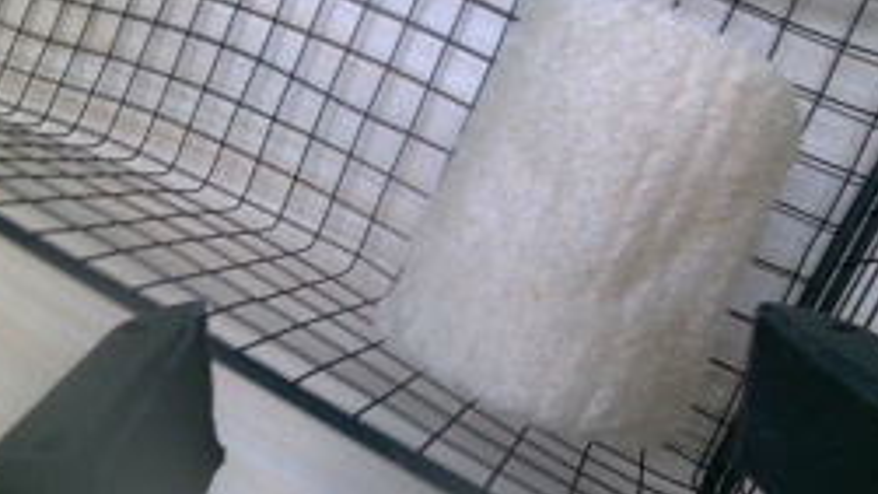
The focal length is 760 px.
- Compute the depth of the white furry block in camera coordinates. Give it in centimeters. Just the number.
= 13.3
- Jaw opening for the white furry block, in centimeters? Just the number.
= 5.7
